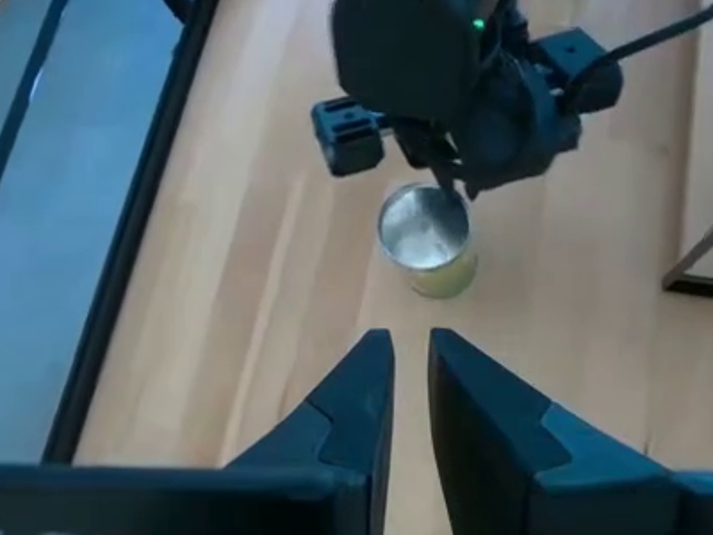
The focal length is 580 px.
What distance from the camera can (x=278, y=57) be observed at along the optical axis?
0.602 meters

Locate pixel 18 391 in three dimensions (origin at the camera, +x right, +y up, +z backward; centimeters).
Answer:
(-91.0, -33.3, -154.3)

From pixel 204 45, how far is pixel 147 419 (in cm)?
39.9

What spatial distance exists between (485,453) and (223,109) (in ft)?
1.915

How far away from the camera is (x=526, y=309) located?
475 millimetres

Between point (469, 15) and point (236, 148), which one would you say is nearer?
point (469, 15)

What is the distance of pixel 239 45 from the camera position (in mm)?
618

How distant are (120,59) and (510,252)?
1651 millimetres

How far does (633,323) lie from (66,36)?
1.980m

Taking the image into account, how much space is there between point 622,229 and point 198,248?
38.5 cm

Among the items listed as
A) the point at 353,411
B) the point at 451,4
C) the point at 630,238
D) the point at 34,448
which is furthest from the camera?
the point at 34,448

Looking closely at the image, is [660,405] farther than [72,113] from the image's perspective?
No

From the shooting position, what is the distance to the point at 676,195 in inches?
18.50

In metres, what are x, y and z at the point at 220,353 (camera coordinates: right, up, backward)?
(-0.125, -0.079, -0.530)

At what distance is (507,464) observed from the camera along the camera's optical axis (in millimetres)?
65

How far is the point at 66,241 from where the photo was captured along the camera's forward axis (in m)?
1.626

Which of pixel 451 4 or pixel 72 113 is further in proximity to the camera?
pixel 72 113

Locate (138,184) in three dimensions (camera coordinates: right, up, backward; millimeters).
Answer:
(-224, 85, -588)

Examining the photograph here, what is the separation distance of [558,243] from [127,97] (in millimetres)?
1570

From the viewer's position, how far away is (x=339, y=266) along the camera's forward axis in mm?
525

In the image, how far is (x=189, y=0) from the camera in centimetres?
65.2

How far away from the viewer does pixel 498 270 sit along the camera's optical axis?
0.489m

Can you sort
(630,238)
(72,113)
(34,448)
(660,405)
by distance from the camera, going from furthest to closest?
(72,113) > (34,448) > (630,238) > (660,405)
